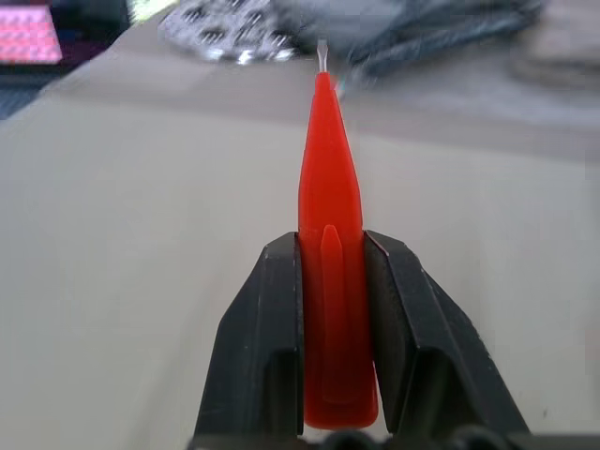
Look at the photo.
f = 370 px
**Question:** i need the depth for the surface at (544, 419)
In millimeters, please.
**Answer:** roughly 129 millimeters

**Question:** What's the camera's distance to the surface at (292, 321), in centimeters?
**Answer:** roughly 6.3 centimeters

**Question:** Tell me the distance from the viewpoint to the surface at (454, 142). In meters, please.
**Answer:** roughly 0.265 meters

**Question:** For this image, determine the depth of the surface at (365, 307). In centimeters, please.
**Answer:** roughly 8.0 centimeters

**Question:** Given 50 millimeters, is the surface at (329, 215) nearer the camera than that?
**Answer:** no

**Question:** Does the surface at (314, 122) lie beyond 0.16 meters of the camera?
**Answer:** no

